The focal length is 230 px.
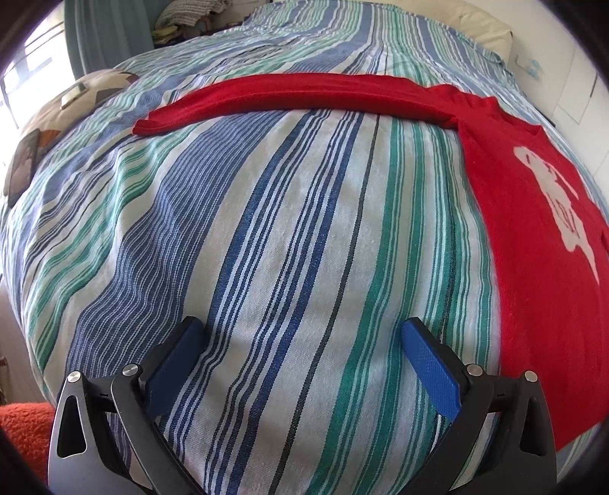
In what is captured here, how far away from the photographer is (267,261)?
10.5cm

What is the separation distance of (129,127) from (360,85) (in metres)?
0.26

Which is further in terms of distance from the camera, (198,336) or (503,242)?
(503,242)

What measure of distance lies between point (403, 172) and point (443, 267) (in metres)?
0.07

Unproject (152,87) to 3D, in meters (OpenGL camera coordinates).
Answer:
(-0.233, 0.260, -0.245)

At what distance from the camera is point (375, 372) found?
8.2 centimetres

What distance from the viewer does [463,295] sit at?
0.321ft

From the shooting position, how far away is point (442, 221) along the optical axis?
0.12 m

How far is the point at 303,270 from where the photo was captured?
103 mm

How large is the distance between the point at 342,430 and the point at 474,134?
0.885 ft

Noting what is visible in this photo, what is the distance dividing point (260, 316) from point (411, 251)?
7.8cm

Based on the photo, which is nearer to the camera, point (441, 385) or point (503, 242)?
point (441, 385)

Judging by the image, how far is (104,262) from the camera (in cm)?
10.1

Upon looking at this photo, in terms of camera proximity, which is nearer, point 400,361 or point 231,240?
point 400,361

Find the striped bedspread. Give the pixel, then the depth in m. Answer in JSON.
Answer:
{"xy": [267, 248], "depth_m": 0.108}

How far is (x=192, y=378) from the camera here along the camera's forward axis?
3.13 inches

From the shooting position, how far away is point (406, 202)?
0.12m

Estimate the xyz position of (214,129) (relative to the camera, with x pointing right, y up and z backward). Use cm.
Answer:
(-6.8, 9.7, -15.7)
